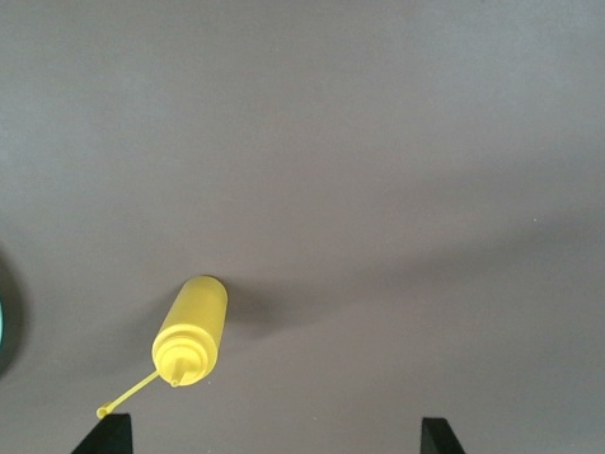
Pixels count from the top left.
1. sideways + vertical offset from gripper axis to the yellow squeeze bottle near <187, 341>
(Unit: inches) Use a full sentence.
The sideways and vertical offset from the gripper's axis to the yellow squeeze bottle near <187, 341> is 3.1 inches to the left and 1.2 inches down.
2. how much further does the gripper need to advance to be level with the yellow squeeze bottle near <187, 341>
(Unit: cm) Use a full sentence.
Ignoring sideways offset, the yellow squeeze bottle near <187, 341> is ahead of the fingertips along the gripper's pointing direction by 19.0 centimeters.
